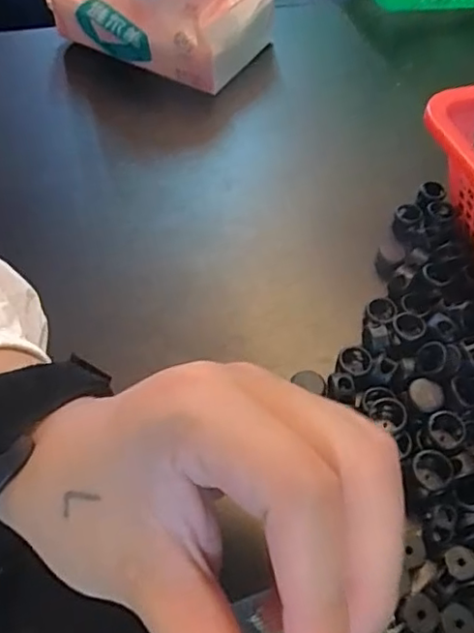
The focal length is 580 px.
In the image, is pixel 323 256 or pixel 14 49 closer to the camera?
pixel 323 256

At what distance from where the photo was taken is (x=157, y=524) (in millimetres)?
157

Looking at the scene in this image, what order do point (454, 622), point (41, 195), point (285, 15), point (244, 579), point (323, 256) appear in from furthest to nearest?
point (285, 15)
point (41, 195)
point (323, 256)
point (454, 622)
point (244, 579)

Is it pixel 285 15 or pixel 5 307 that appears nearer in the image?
pixel 5 307

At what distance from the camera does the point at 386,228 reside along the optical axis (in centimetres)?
33.3

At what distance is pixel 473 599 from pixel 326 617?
4.58 inches

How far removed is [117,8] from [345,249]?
0.242 metres

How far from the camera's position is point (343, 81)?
43.4cm

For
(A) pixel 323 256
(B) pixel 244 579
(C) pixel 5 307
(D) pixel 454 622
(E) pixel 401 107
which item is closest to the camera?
(B) pixel 244 579

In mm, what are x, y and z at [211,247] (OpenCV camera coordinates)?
(-13, -40, 330)

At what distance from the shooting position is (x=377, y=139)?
0.390m

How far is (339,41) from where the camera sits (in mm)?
472

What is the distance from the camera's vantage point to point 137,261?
327 mm

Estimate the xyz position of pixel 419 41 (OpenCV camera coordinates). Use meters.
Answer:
(0.161, -0.244, 0.485)

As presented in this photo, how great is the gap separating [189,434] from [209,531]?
3.1 centimetres

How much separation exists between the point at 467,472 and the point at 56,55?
0.401 m

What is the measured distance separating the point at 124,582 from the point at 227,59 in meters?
0.356

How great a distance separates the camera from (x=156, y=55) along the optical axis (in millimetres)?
408

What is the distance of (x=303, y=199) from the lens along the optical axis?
35.8 centimetres

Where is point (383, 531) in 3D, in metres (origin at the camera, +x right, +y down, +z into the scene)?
(0.035, 0.051, 0.137)

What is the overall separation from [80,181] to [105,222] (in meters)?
0.039

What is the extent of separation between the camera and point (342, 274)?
0.320 m

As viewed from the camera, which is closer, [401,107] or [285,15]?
[401,107]
